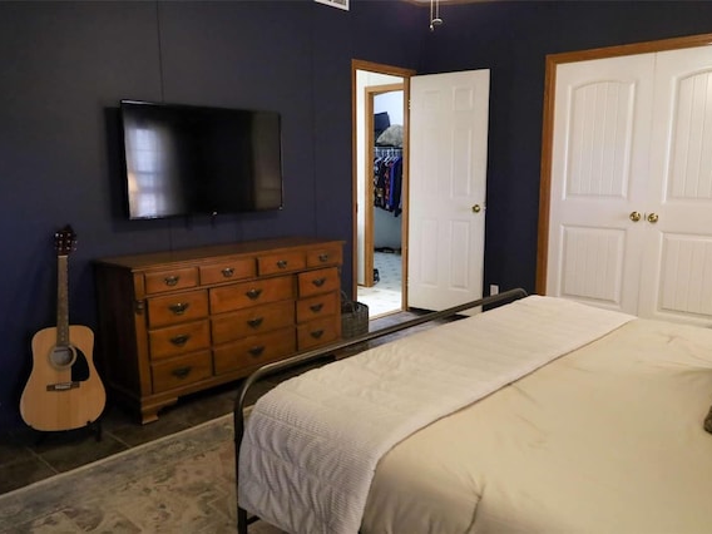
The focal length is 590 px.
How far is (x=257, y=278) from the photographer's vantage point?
11.3 feet

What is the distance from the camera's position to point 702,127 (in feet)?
12.7

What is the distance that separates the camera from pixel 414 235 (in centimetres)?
528

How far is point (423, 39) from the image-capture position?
16.9 feet

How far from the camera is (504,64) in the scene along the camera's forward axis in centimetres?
471

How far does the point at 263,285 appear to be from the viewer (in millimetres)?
3499

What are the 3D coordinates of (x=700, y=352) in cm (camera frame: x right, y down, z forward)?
(126, 31, 216)

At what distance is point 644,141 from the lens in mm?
4109

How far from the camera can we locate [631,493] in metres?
1.26

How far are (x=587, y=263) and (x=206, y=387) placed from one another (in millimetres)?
2930

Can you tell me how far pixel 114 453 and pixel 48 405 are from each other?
1.28 feet

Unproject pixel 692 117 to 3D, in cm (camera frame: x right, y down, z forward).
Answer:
(223, -99, 391)

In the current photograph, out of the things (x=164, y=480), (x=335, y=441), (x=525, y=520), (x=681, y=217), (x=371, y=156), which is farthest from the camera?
(x=371, y=156)

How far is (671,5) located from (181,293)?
3631mm

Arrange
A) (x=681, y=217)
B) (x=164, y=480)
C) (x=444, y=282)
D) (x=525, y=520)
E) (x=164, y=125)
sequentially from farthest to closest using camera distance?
(x=444, y=282) → (x=681, y=217) → (x=164, y=125) → (x=164, y=480) → (x=525, y=520)

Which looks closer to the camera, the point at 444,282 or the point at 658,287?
the point at 658,287

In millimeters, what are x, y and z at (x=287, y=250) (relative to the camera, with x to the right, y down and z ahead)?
(-416, -103, 3602)

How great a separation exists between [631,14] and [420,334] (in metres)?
3.11

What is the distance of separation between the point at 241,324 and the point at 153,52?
64.6 inches

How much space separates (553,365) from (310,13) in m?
3.24

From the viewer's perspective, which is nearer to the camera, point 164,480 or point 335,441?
point 335,441

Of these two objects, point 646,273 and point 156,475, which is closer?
point 156,475

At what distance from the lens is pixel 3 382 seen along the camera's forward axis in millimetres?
2965
